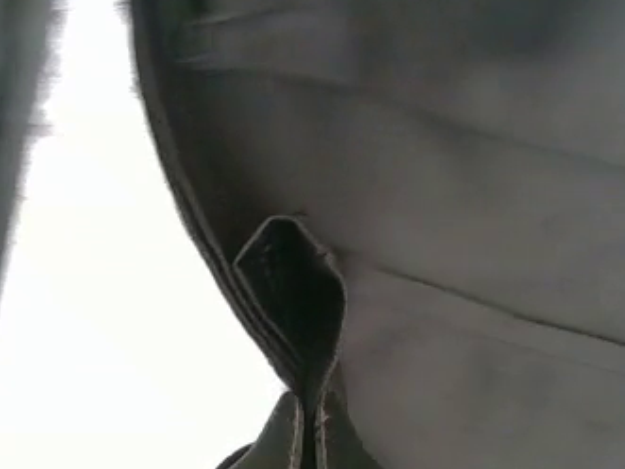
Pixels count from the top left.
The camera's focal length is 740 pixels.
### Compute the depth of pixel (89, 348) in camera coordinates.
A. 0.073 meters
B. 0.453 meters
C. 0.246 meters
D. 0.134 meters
C

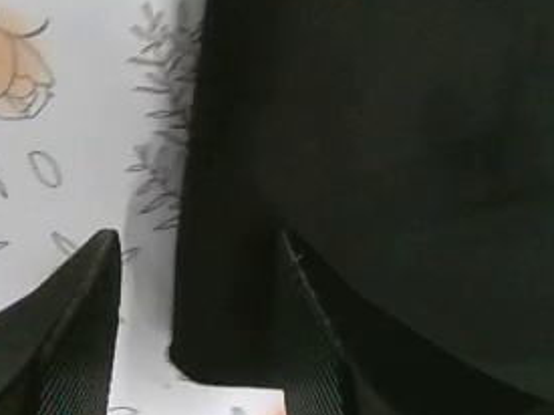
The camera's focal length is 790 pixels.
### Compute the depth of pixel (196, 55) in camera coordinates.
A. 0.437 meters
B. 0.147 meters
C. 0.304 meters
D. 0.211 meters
B

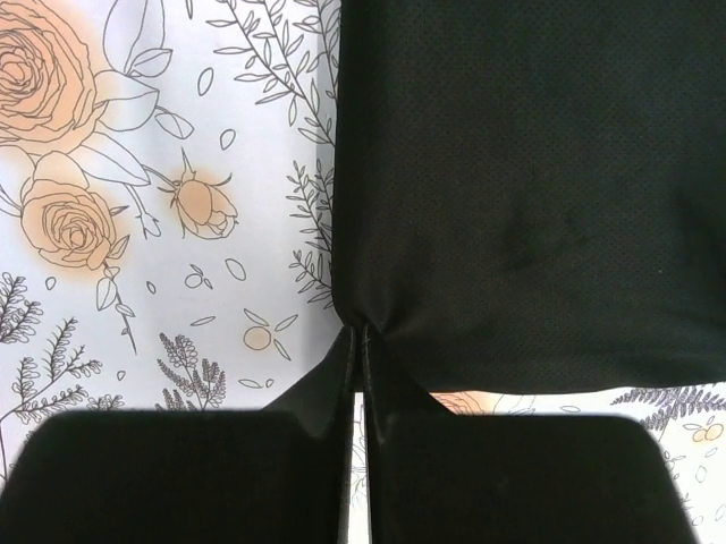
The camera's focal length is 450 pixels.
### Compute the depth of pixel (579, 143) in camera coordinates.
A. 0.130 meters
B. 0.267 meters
A

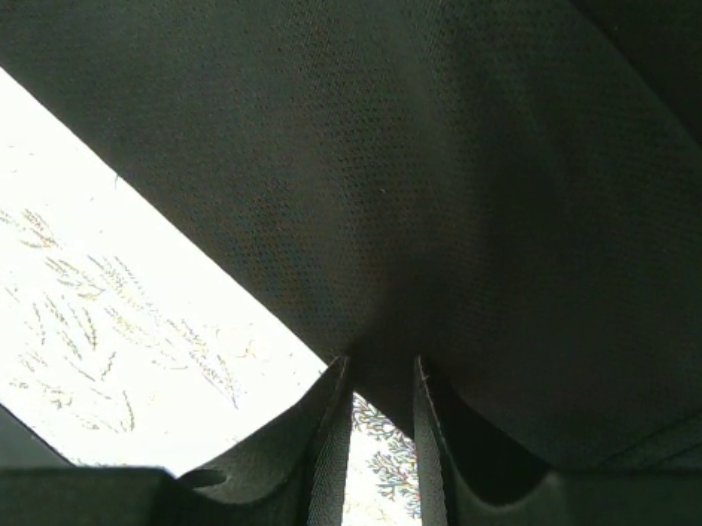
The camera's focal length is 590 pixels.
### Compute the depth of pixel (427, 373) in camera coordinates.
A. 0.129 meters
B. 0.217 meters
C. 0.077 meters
A

